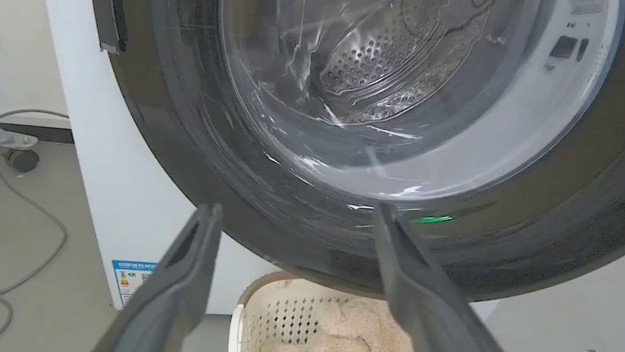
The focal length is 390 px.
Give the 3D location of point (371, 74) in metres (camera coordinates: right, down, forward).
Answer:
(0.068, -0.115, 0.445)

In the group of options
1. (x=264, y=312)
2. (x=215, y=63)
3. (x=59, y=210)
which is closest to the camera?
(x=215, y=63)

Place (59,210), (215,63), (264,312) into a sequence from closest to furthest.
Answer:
(215,63)
(264,312)
(59,210)

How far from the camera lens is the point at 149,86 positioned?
1.140 feet

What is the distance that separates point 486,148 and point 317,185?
197mm

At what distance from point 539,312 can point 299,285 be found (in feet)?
1.687

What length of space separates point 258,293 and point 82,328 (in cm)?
30.6

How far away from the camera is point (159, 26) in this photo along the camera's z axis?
0.326m

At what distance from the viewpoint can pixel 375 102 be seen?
45.8cm

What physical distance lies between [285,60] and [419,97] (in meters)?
0.162

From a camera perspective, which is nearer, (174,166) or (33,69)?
(174,166)

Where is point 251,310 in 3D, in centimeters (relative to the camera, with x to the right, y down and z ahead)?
(-8.0, 17.8, 49.4)

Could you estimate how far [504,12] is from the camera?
0.393 metres

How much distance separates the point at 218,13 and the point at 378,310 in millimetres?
388

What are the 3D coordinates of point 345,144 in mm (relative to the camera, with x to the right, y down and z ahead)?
(39, -37, 461)

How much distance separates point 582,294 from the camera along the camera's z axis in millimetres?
786

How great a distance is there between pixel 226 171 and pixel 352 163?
149 mm

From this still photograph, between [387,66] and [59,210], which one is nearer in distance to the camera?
[387,66]

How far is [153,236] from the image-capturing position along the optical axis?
48.7 centimetres

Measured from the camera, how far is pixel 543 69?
0.409 metres

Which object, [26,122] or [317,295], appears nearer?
[317,295]

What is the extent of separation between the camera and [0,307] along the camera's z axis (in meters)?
0.580

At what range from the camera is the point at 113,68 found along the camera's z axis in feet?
1.104
